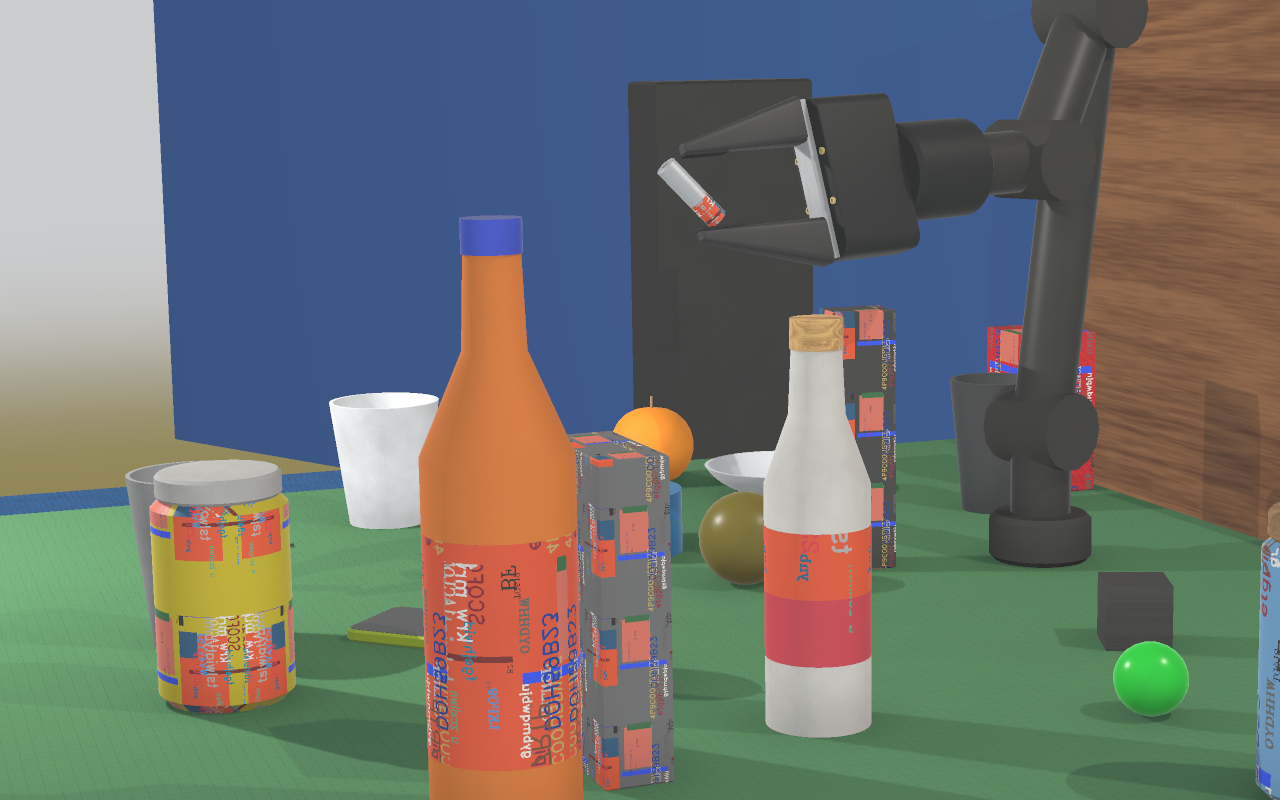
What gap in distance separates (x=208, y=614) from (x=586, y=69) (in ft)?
13.303

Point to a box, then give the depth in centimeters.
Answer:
(624, 610), 114.8 centimeters

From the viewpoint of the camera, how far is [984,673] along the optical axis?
4.479 ft

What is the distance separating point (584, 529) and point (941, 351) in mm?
3561

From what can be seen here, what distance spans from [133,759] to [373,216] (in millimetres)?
4672

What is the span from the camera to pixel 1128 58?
6.906ft

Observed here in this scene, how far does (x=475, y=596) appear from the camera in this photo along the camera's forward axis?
1056 mm

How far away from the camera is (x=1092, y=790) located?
3.762 ft

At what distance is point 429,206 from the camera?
18.629 feet

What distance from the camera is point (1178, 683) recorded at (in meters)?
1.254

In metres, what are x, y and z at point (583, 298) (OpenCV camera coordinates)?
(-0.135, -0.242, 5.346)

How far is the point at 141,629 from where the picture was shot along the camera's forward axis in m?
1.507

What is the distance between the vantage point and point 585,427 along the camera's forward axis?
539.6 centimetres

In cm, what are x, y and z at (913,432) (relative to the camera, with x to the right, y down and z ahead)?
(57.8, 6.9, 473.1)

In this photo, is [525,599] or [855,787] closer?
[525,599]

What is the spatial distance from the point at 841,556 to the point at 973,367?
3.429m

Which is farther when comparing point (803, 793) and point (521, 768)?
point (803, 793)

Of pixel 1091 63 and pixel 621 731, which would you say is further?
pixel 1091 63

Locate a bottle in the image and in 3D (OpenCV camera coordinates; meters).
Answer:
[499,553], at (-0.066, 0.072, 1.051)
